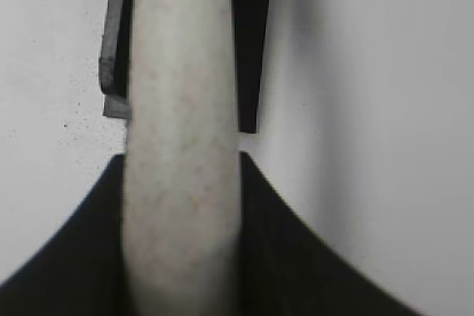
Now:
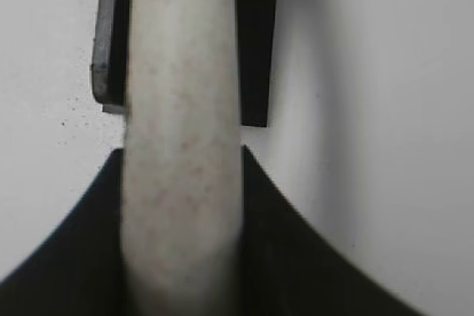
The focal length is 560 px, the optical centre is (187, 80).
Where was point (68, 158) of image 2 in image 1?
[69, 158]
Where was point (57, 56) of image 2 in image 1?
[63, 62]
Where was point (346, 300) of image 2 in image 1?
on the gripper
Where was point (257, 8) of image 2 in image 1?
[251, 21]
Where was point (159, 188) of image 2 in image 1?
moved
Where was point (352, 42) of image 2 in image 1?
[338, 54]
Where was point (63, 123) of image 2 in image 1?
[66, 124]
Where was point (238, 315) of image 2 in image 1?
on the gripper
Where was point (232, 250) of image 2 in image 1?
on the gripper
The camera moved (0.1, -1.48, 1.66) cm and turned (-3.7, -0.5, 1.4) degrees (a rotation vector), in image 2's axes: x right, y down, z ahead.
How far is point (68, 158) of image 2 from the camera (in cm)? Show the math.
In image 1: (69, 158)
Lens distortion: small
Corrected for the turn = (69, 158) rotated by (3.7, 0.5, -1.4) degrees = (76, 124)
Shift in y = 124 − 158 = -34 px
Pixels from centre = 124 − 80 = 44 px
Depth = (focal length × move down − pixels from centre × move ahead) / shift = (560 × (-1.48) − 44 × 1.66) / (-34) = (-828.8 − 73.04) / (-34) = -901.84 / (-34) = 26.5 cm
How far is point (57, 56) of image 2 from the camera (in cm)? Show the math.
In image 1: (63, 62)
Lens distortion: small
Corrected for the turn = (63, 62) rotated by (3.7, 0.5, -1.4) degrees = (67, 29)
Shift in y = 29 − 56 = -27 px
Pixels from centre = 29 − 80 = -51 px
Depth = (focal length × move down − pixels from centre × move ahead) / shift = (560 × (-1.48) − (-51) × 1.66) / (-27) = (-828.8 − (-84.66)) / (-27) = -744.14 / (-27) = 27.6 cm
